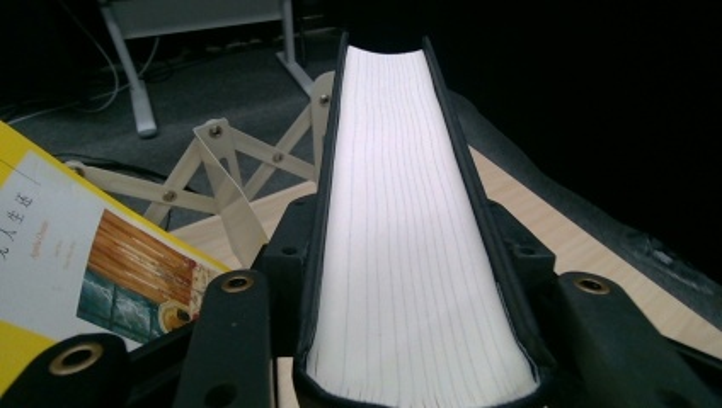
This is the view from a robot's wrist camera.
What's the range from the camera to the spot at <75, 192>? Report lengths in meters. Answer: 0.206 meters
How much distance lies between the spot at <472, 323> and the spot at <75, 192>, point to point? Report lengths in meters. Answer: 0.228 meters
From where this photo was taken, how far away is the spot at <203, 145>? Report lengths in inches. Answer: 9.3 inches
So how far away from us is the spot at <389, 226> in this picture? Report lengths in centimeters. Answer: 8.8 centimeters
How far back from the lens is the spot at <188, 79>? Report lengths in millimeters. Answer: 1865 millimeters
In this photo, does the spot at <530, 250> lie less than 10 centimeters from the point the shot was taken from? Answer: yep
